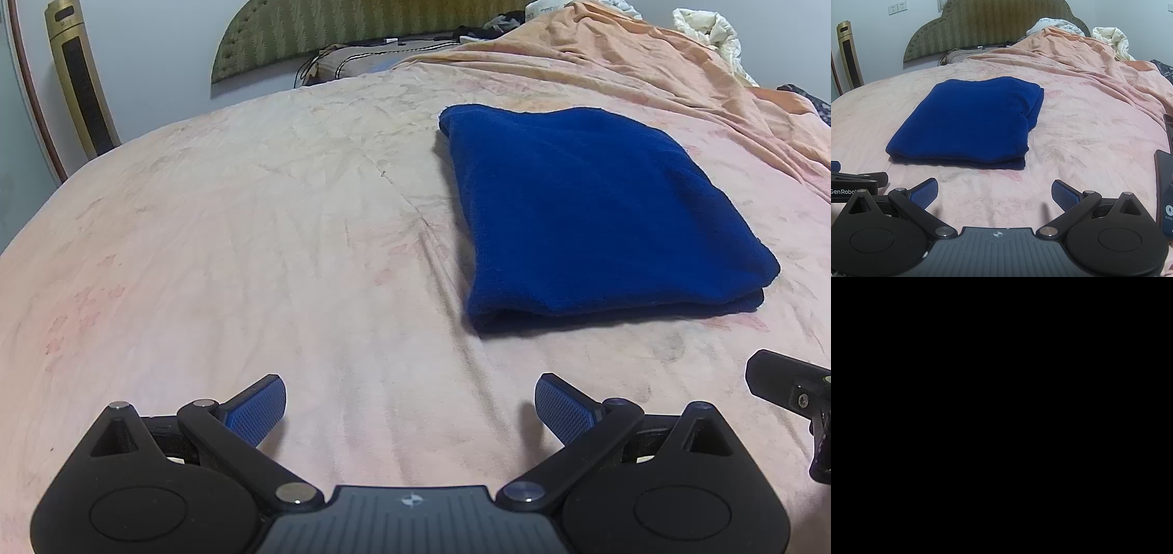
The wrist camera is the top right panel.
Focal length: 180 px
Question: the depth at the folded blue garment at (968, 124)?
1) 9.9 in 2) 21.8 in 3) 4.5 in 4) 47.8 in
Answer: 1) 9.9 in

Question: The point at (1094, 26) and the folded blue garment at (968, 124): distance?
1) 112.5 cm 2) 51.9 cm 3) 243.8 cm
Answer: 3) 243.8 cm

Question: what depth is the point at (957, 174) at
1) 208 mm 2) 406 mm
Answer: 1) 208 mm

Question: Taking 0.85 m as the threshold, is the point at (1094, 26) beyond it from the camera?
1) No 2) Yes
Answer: 2) Yes

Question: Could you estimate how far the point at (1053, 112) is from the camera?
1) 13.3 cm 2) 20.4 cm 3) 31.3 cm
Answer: 3) 31.3 cm

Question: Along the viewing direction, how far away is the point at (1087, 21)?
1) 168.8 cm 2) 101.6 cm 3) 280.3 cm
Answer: 1) 168.8 cm

